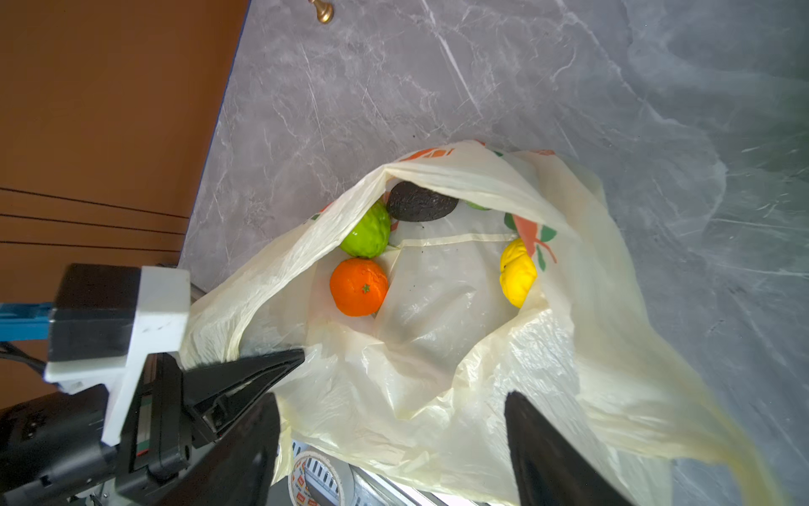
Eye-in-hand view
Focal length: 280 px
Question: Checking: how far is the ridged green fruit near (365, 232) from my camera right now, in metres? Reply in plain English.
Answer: In camera coordinates, the ridged green fruit near (365, 232) has a depth of 0.333 metres.

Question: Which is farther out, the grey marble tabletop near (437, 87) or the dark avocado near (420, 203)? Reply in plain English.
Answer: Between the grey marble tabletop near (437, 87) and the dark avocado near (420, 203), the object deeper in the scene is the grey marble tabletop.

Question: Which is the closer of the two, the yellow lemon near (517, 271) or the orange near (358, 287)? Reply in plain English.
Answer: Of the yellow lemon near (517, 271) and the orange near (358, 287), nearest the camera position is the yellow lemon.

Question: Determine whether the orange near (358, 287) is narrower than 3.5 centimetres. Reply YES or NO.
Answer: NO

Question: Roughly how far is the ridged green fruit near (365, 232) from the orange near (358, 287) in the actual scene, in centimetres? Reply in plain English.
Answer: The segment joining the ridged green fruit near (365, 232) and the orange near (358, 287) has a length of 6.3 centimetres.

